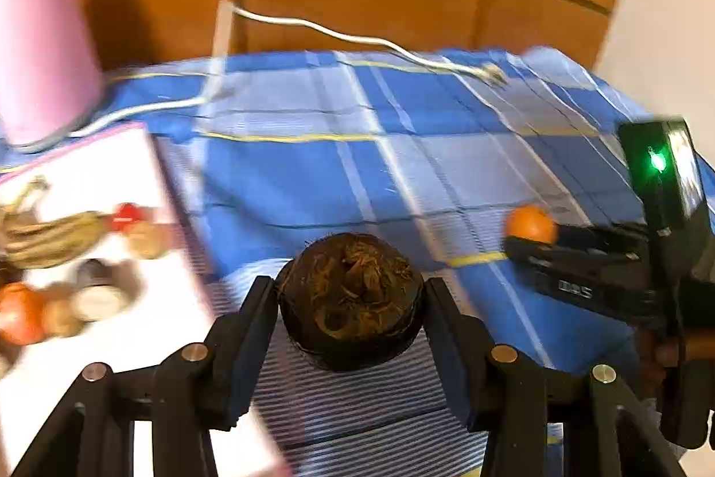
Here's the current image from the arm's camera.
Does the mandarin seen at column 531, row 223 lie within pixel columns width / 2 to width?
yes
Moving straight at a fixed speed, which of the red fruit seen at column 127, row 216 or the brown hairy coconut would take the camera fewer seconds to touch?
the brown hairy coconut
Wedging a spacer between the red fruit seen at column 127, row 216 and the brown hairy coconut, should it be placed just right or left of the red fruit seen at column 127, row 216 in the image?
right
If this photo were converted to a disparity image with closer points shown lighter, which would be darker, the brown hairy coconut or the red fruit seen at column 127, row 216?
the red fruit
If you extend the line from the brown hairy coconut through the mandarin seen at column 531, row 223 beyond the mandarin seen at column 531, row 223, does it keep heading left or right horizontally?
right
